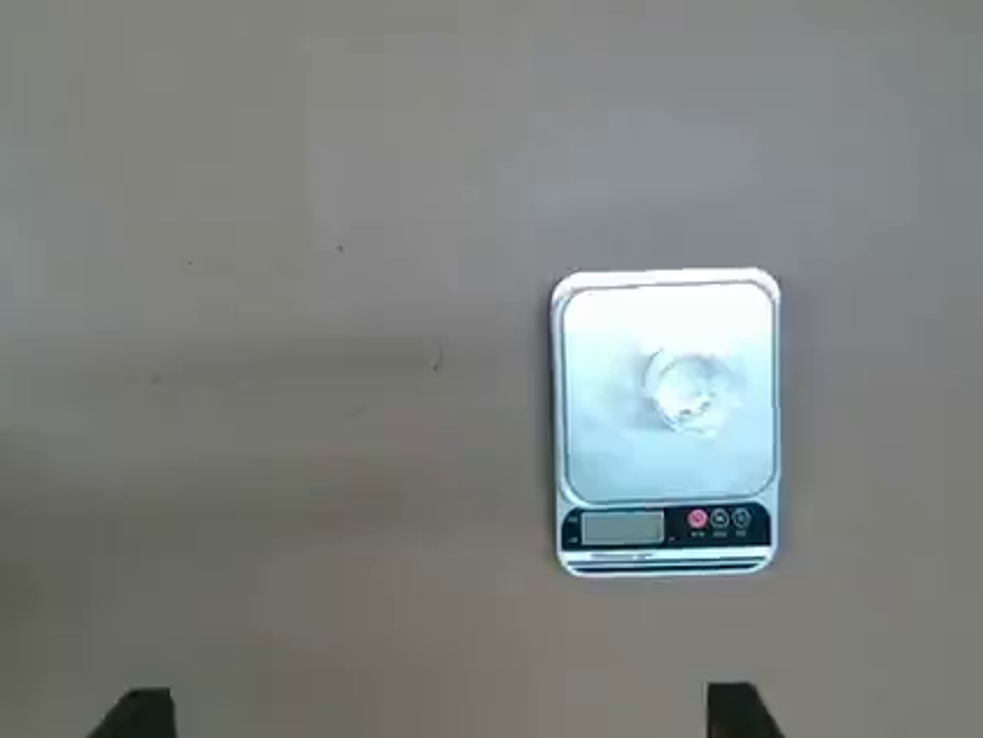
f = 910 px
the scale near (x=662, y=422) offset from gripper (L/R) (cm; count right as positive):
+11
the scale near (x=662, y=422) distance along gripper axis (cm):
42
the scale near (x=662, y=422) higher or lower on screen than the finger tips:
higher
